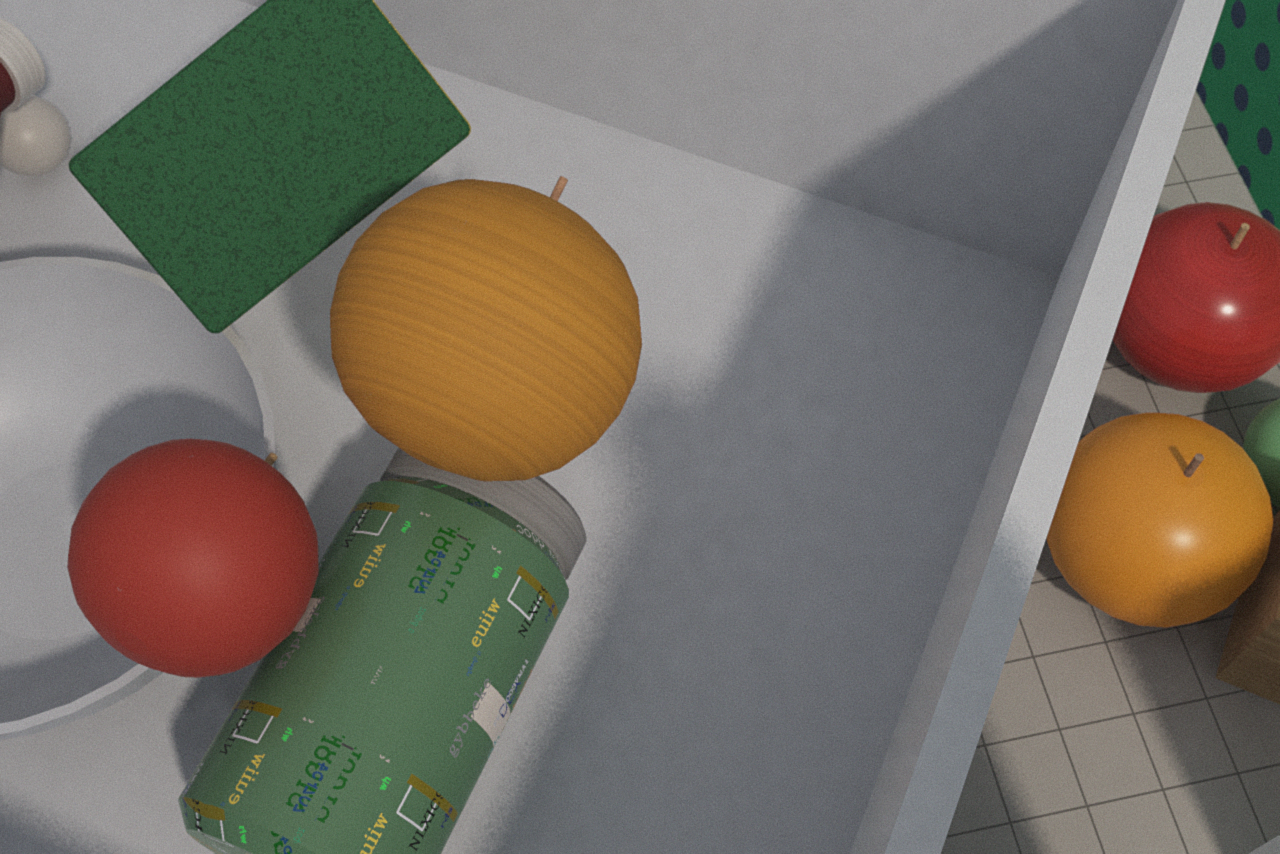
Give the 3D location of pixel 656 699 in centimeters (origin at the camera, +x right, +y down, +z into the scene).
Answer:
(0.5, 8.4, 44.7)

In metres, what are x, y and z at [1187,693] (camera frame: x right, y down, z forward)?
(0.171, 0.083, 0.450)

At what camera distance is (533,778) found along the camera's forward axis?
1.428 ft

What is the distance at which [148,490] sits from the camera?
0.35 m

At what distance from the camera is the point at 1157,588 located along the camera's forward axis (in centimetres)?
42.0

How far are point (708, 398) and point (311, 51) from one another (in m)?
0.18

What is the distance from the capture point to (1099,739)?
1.454 feet

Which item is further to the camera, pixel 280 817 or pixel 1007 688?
pixel 1007 688

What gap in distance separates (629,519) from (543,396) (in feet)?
0.44

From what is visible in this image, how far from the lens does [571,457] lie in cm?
37.6

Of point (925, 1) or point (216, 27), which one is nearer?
point (925, 1)

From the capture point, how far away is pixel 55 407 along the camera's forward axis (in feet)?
1.60

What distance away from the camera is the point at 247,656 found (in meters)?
0.37

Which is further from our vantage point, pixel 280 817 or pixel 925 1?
pixel 925 1

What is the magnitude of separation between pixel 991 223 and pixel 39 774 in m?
0.36

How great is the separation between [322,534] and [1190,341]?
0.945 ft

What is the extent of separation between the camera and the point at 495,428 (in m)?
0.35

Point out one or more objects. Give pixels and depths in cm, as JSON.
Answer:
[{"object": "jar", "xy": [392, 671], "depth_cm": 37.6}]
